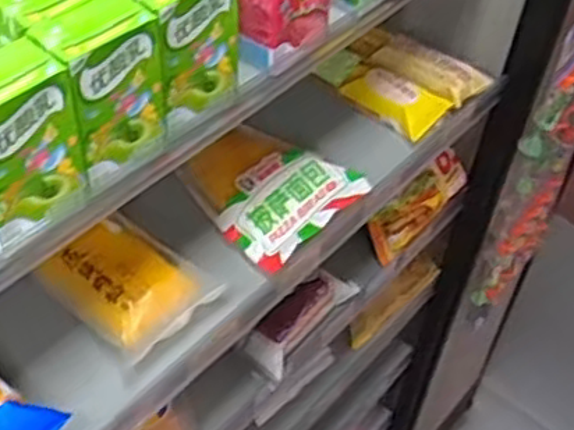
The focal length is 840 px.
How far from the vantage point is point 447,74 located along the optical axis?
846 mm

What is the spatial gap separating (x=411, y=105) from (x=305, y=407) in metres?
0.429

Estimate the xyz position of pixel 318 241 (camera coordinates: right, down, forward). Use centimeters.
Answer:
(2.7, 2.2, 73.0)

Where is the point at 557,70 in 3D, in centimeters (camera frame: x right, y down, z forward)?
(26.6, -14.3, 82.6)

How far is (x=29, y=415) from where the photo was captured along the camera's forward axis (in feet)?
1.856

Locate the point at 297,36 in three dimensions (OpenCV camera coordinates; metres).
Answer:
(0.008, -0.131, 0.608)

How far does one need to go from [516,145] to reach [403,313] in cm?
30.2

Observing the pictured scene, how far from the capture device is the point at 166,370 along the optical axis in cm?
64.3

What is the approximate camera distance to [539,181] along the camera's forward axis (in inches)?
41.75

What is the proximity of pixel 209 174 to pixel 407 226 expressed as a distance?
10.95 inches

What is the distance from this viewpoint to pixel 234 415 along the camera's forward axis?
2.651 ft

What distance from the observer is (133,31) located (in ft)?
1.550

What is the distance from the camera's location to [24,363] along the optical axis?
638mm

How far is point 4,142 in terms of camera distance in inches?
17.22

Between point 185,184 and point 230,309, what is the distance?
0.462 ft

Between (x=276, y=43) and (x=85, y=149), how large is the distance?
0.172 meters

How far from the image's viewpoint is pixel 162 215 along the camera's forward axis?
2.487ft

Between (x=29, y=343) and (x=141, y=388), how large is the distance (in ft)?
0.312
